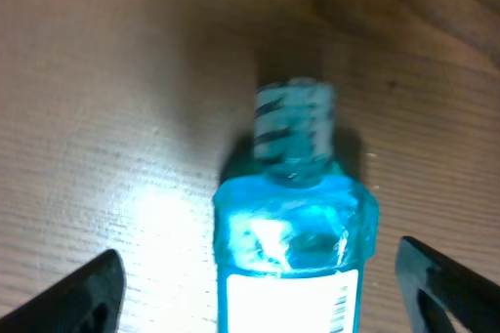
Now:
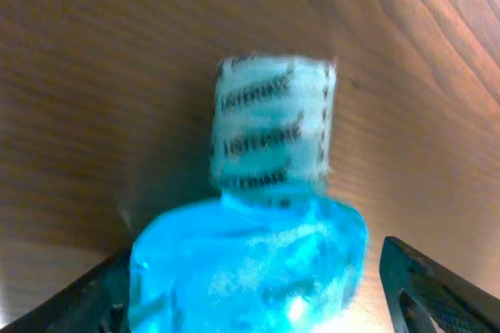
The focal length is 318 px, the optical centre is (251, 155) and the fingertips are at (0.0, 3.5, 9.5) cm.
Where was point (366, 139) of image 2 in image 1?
[410, 128]
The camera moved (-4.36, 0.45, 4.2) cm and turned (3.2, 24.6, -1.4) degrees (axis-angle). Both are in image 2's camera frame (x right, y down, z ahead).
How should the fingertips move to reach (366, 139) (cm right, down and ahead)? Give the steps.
Match in image 1: (410, 128)
Lens distortion: small
Corrected for the turn = (410, 128) rotated by (-3.2, -24.6, 1.4) degrees = (262, 150)
Parallax in x = 262 - 366 = -104 px
Pixels from centre = 262 - 251 = 11 px
Depth = (focal length * move right - pixels from centre * move ahead) / parallax = (318 * (-4.36) - 11 * 4.2) / (-104) = (-1386.48 - 46.2) / (-104) = -1432.68 / (-104) = 13.8 cm
Right of the camera = (x - centre x) * depth / focal length = (366 - 251) * 13.8 / 318 = 5.0 cm
Down from the camera = (y - centre y) * depth / focal length = (139 - 155) * 13.8 / 318 = -0.7 cm
From the fingertips = (right, down, depth) - fingertips = (5.0, -0.7, 13.8) - (0.0, 3.5, 9.5) = (5.0, -4.2, 4.3) cm
Between the fingers? no
